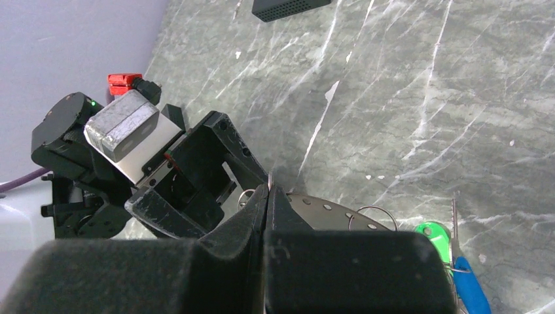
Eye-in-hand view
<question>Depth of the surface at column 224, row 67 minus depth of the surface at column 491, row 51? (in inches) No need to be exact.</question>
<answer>9</answer>
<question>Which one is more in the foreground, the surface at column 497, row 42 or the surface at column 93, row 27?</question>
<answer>surface at column 497, row 42</answer>
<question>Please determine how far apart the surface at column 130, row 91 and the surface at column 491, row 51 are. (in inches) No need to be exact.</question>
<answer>10</answer>
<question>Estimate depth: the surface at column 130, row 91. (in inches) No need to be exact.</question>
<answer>8</answer>
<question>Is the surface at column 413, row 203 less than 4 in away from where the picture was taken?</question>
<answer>no</answer>
